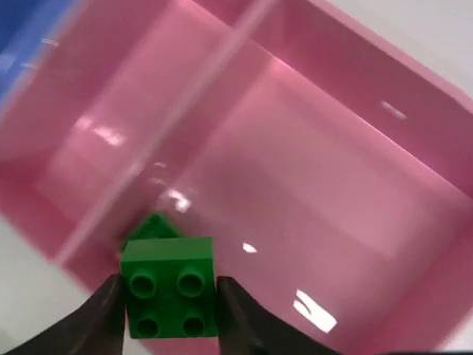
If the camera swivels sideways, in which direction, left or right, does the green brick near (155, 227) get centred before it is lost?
Left

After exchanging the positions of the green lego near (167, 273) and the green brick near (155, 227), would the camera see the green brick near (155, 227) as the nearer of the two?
Yes

